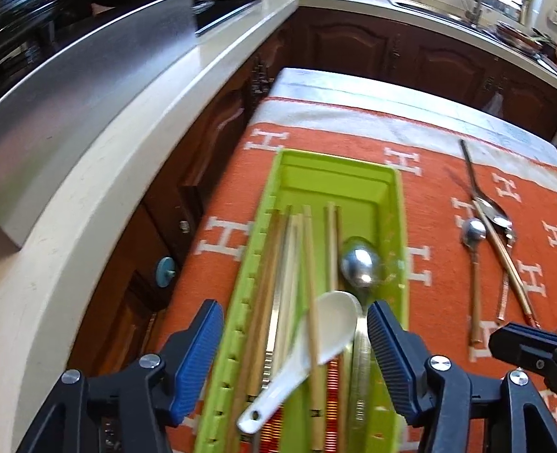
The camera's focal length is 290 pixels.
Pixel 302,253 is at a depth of 0.252m.
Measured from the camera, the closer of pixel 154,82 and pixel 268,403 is pixel 268,403.
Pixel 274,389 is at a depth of 0.171m.
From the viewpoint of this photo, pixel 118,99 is 0.224m away.
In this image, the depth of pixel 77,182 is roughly 0.177m.
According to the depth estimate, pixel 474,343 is 0.196m from the camera.
